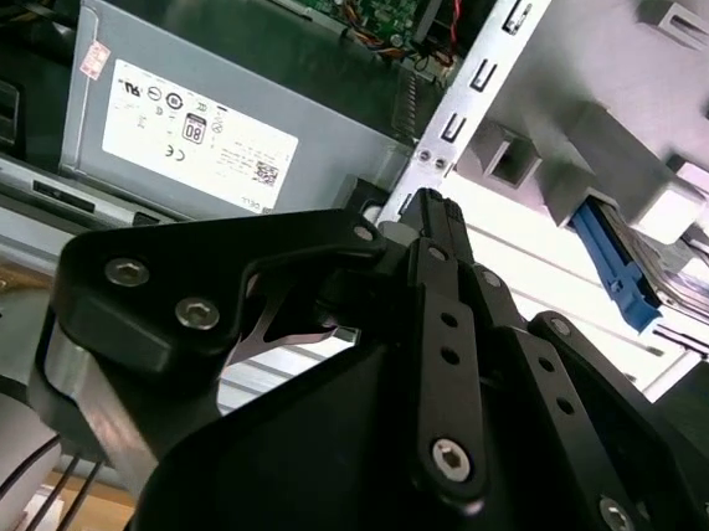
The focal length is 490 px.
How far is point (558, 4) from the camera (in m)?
0.31
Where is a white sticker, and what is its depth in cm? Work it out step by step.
Position in the image: (164, 128)
Edge pixels: (109, 104), (284, 176)
Apparent size = sqrt((284 - 109)^2 + (176 - 104)^2) = 189 px
Actual size ≈ 7.7 cm
Depth = focal length * actual size / apparent size = 490 * 7.7 / 189 = 20.0 cm
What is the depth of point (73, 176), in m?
0.22
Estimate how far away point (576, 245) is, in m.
0.41
